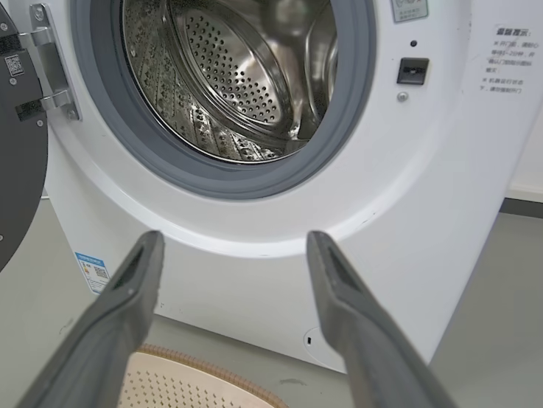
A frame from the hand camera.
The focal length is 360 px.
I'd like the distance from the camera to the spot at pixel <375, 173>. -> Around 395 millimetres.
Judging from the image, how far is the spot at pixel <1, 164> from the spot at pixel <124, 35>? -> Straight line: 226 millimetres.
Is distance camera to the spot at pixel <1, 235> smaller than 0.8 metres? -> Yep
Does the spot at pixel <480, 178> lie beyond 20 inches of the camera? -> Nope
